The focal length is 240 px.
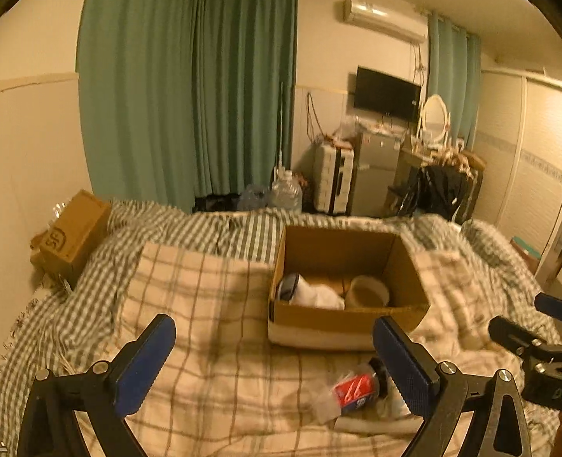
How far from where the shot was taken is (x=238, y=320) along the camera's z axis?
0.36 m

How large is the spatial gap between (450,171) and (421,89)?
1.35 meters

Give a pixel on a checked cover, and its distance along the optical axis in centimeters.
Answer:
[69,294], 32.2 centimeters

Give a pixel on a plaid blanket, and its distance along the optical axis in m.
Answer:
[212,355], 0.319 m

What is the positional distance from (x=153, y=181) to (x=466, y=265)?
150.7cm

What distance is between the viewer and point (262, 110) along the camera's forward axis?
2.10m

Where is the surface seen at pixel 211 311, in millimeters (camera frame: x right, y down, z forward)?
(-118, 140, 377)

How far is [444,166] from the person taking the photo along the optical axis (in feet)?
4.25

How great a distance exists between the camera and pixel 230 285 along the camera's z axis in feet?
1.40

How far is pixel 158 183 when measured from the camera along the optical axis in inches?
54.13

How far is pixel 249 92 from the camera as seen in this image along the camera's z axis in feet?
6.48

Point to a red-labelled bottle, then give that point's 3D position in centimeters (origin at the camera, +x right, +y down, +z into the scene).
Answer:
(355, 391), at (9.3, 19.6, 23.3)

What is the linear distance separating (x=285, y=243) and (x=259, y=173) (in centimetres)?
203.1

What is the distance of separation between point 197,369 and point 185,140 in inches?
75.61

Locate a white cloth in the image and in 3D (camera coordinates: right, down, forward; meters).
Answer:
[314, 294], at (0.045, 0.088, 0.314)

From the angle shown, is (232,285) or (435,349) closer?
(435,349)

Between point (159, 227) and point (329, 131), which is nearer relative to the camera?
point (159, 227)

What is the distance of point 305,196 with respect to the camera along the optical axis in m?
2.19

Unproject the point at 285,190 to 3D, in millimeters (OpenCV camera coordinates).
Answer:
(35, -279, 1767)

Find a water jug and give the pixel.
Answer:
[286,194]

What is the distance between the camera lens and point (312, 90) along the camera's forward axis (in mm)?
1991

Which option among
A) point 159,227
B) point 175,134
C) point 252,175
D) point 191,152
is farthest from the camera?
point 252,175

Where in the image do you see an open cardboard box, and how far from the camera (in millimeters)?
(345, 320), 273 millimeters
